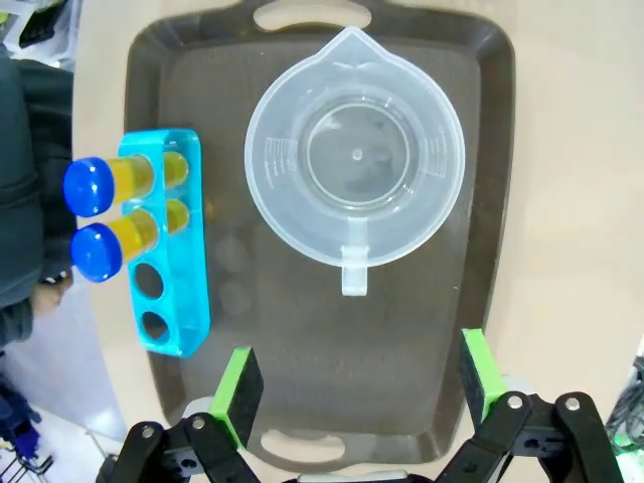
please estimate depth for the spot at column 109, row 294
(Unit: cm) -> Roughly 32.5 cm
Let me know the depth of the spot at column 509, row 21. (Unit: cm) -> Roughly 22.0 cm
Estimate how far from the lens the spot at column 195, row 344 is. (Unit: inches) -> Roughly 11.2 in
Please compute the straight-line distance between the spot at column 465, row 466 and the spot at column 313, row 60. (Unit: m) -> Roughly 0.152 m
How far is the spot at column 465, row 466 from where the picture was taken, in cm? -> Roughly 6.8 cm
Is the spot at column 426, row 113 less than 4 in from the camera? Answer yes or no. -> No
